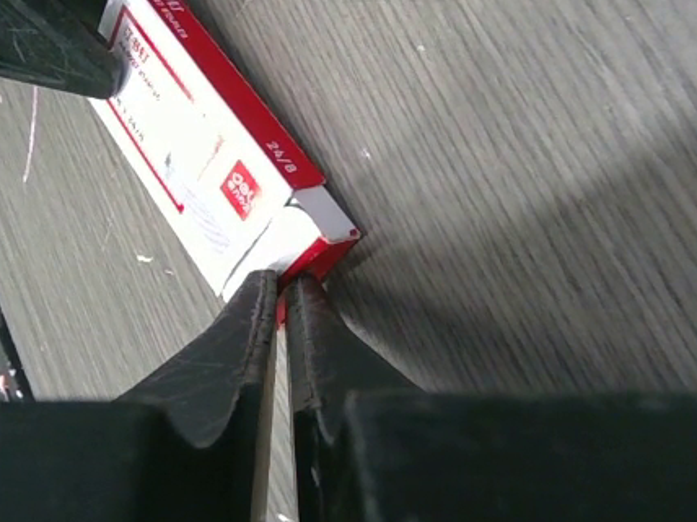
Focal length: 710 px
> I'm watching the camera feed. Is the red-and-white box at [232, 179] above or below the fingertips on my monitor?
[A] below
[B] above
B
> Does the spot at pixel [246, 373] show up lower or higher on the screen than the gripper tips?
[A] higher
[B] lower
B
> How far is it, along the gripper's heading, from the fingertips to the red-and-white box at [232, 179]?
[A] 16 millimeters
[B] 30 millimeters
A
